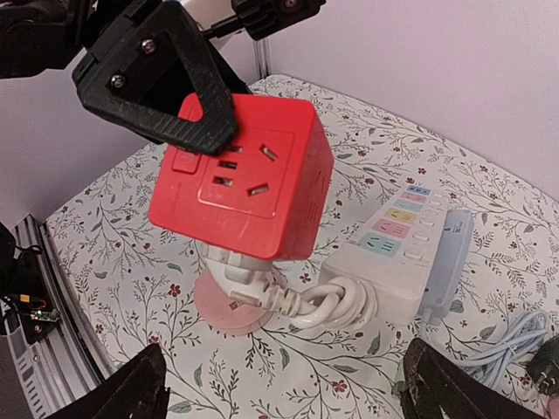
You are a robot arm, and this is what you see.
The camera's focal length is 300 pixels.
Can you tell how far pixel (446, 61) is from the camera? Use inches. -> 18.2 in
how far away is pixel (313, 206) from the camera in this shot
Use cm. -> 11.9 cm
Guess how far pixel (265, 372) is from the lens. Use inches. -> 12.0 in
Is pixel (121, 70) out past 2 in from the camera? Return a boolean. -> true
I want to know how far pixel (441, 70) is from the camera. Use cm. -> 48.1 cm
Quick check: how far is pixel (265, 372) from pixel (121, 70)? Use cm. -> 32.0 cm
